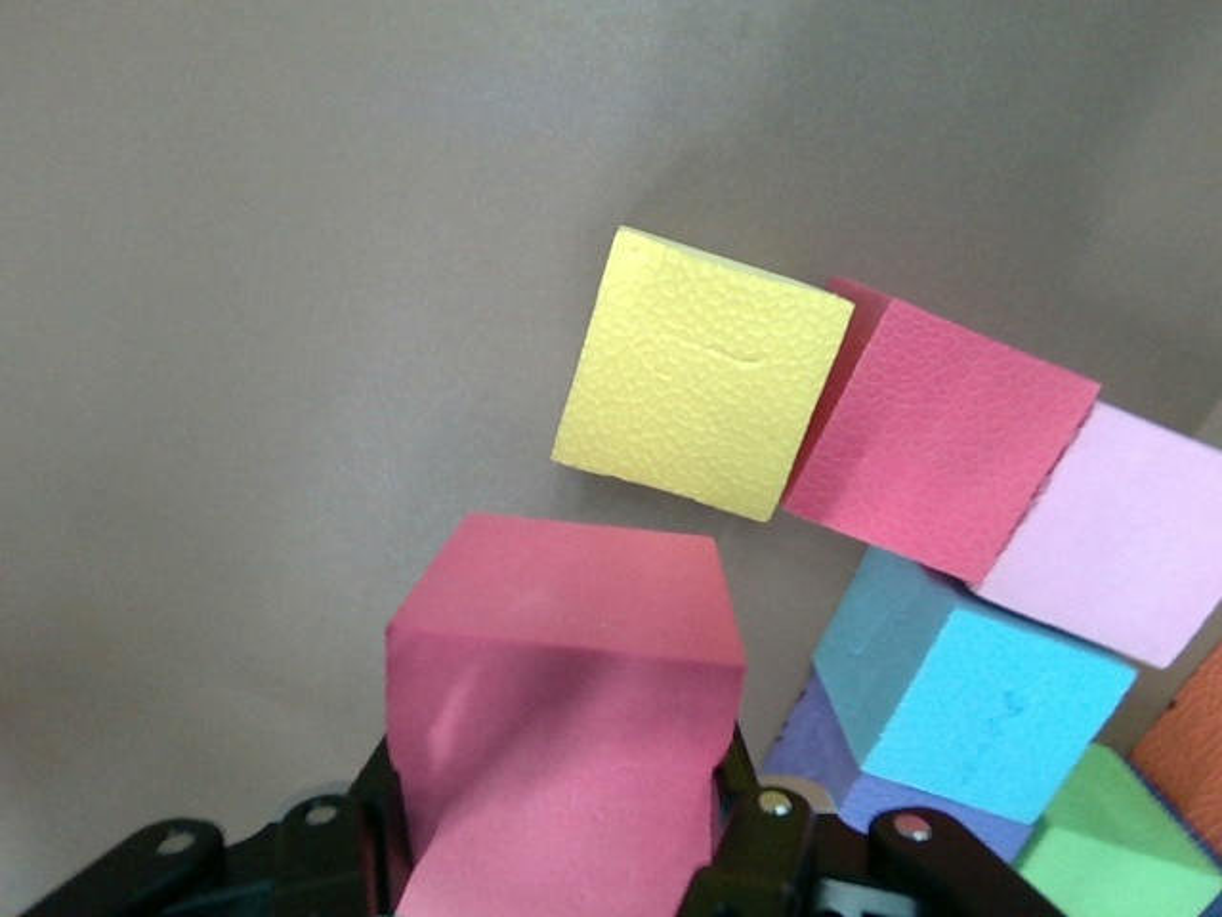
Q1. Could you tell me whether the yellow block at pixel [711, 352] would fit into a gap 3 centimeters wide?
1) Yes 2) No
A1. 2)

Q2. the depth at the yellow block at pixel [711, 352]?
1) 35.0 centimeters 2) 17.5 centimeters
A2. 2)

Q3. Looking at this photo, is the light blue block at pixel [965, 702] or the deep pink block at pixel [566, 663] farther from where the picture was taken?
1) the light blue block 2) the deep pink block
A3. 1)

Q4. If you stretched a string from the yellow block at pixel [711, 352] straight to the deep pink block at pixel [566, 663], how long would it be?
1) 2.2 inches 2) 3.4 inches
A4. 2)

